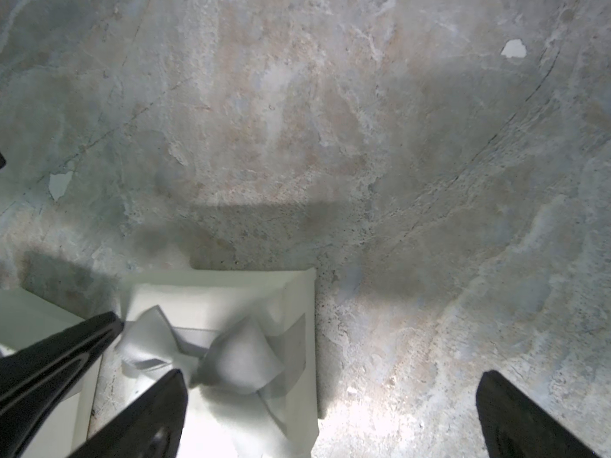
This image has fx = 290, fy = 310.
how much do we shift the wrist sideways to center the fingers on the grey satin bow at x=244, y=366 Approximately 29 millimeters left.
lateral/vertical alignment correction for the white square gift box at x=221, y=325 You'd go 38 millimeters left and 11 millimeters up.
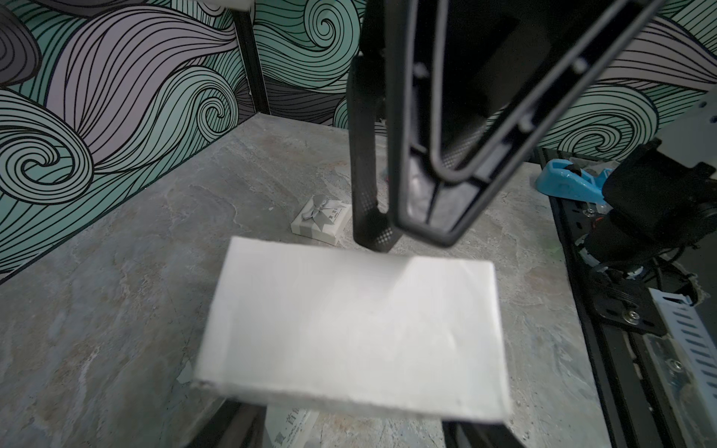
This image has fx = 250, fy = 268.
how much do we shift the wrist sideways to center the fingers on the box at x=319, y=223 Approximately 52 millimeters left.
